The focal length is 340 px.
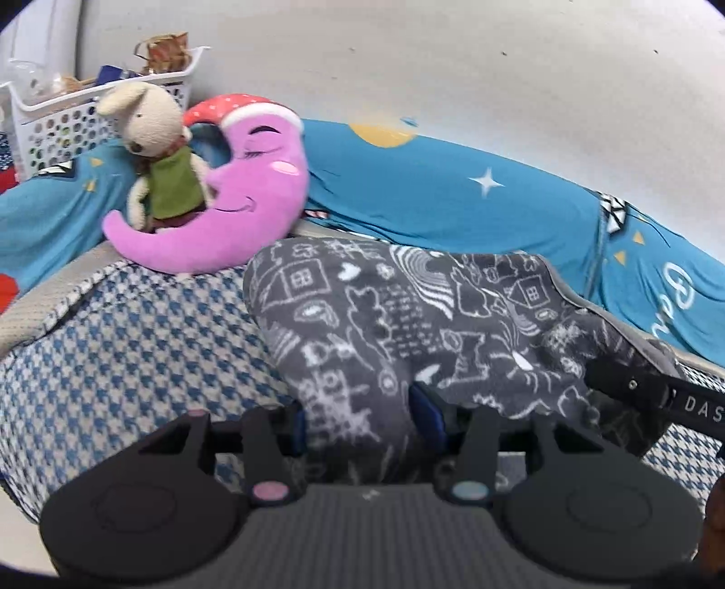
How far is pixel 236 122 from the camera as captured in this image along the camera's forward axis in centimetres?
42.7

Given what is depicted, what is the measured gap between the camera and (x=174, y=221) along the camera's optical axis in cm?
43.7

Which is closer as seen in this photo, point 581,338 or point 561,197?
point 581,338

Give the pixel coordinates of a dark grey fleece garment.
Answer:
(408,317)

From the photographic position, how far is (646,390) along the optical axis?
118mm

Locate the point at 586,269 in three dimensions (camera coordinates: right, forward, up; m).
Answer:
(0.317, 0.417, 0.062)

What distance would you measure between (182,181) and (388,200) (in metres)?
0.316

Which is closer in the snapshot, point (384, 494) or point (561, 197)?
point (384, 494)

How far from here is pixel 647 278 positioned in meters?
0.382

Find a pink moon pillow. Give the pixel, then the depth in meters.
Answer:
[245, 190], 0.384 meters

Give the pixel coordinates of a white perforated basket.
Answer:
(59, 123)

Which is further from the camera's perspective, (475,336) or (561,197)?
(561,197)

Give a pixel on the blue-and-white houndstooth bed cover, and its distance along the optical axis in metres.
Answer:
(113,354), 0.270 metres

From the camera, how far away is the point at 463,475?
0.207ft

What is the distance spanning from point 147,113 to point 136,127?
0.025 meters

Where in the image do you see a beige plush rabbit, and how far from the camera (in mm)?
[159, 150], 373 mm

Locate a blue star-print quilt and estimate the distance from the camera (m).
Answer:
(453, 190), 0.457 m

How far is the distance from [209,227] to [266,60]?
1.404ft

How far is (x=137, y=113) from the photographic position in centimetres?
31.2

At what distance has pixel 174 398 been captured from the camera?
257mm

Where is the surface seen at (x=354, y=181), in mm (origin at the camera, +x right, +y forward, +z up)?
(-25, 500, 204)

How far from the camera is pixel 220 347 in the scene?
12.52 inches

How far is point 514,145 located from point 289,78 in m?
0.437
